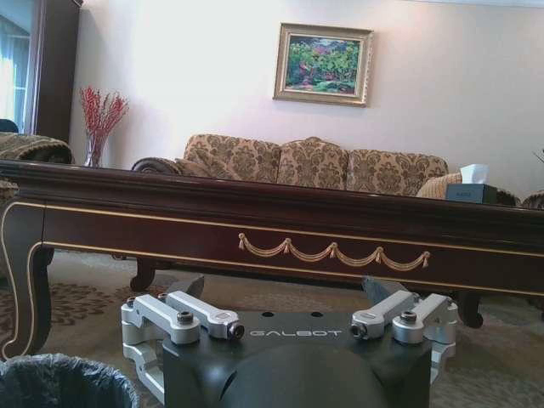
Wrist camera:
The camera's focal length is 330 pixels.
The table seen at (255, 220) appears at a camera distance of 0.79 m.
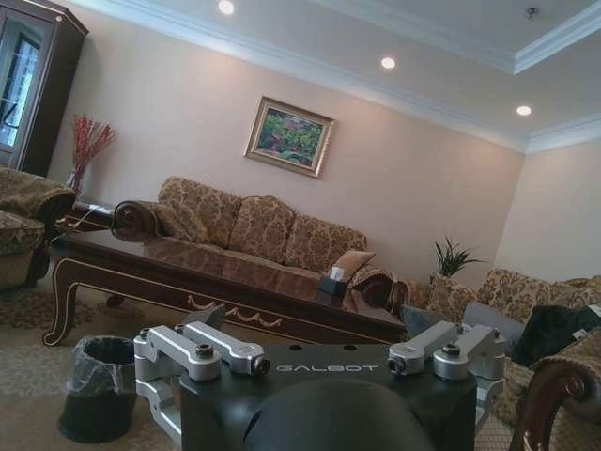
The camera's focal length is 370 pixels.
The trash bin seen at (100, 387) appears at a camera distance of 1.13 m.
